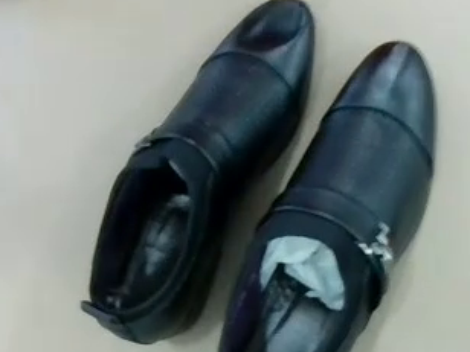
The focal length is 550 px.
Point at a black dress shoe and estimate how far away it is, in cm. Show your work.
Pixel: (234, 121)
Opposite edges: (149, 136), (244, 186)
Size in the image = sqrt((244 - 149)^2 + (186 - 136)^2) = 107 px
Actual size: about 6.9 cm
Distance from the camera = focal length * actual size / size in the image = 550 * 6.9 / 107 = 35.5 cm
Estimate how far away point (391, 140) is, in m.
0.34
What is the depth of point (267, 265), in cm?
33.0
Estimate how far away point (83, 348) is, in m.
0.41
